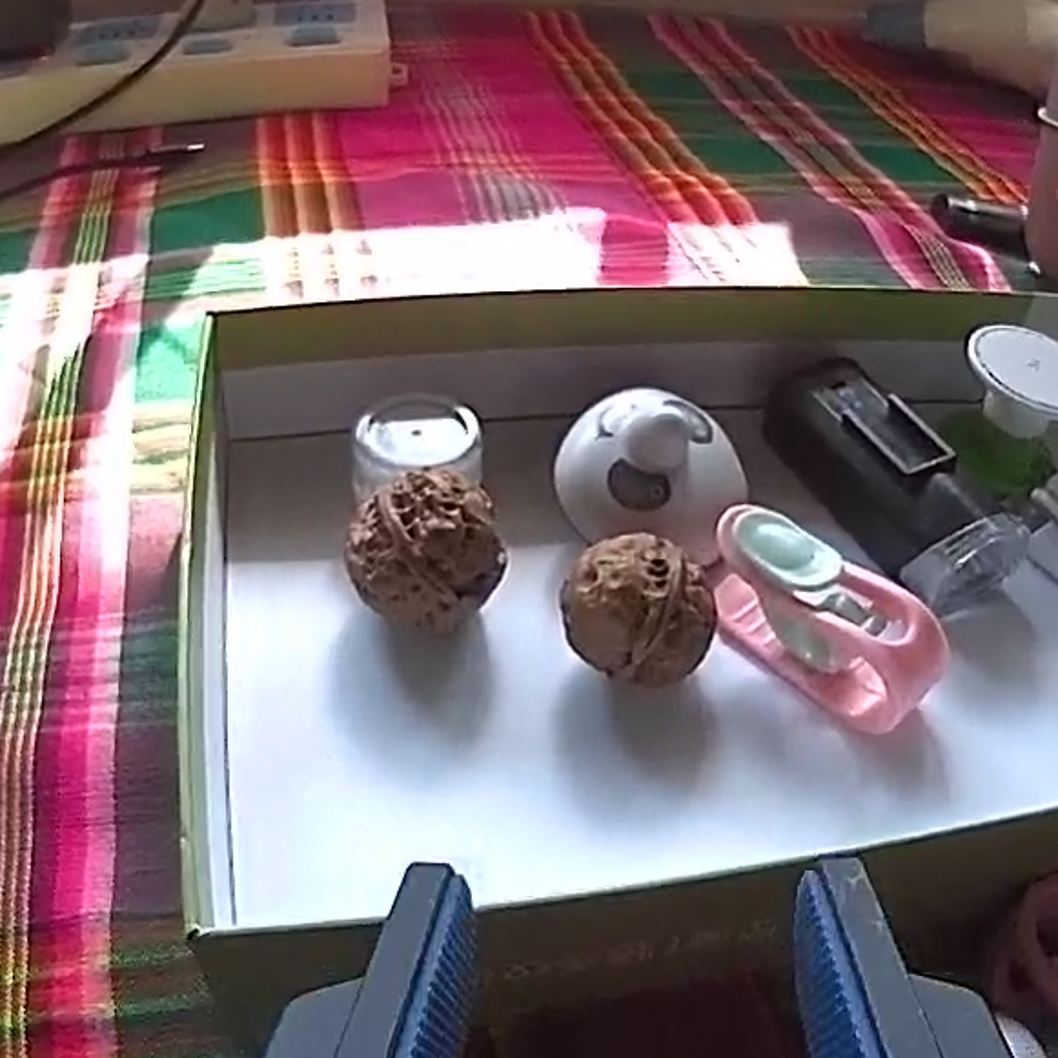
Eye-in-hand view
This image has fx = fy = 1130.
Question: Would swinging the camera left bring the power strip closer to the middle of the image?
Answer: yes

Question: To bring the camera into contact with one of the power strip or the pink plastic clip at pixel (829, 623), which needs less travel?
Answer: the pink plastic clip

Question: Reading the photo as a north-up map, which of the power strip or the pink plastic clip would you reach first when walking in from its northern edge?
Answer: the power strip

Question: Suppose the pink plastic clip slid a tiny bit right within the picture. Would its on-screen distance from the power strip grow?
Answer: yes

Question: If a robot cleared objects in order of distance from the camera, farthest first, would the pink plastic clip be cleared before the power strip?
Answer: no

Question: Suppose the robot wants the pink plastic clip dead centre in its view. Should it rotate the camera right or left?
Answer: right

